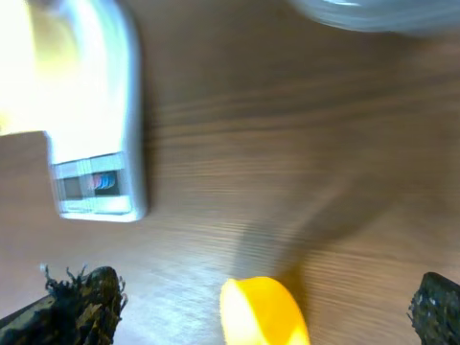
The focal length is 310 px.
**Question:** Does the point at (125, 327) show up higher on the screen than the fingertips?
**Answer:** No.

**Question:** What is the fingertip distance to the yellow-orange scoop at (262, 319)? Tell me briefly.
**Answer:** 6.9 cm away.

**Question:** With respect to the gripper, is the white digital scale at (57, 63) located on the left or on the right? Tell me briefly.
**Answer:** Left, as far as I can tell.

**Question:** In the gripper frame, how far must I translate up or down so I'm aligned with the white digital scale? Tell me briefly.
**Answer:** Target offset 4.8 cm up.

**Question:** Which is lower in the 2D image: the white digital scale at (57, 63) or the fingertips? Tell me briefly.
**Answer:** In the 2D image, the fingertips appear lower than the white digital scale at (57, 63).

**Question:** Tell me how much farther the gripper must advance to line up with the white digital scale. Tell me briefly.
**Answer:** 18.8 cm.

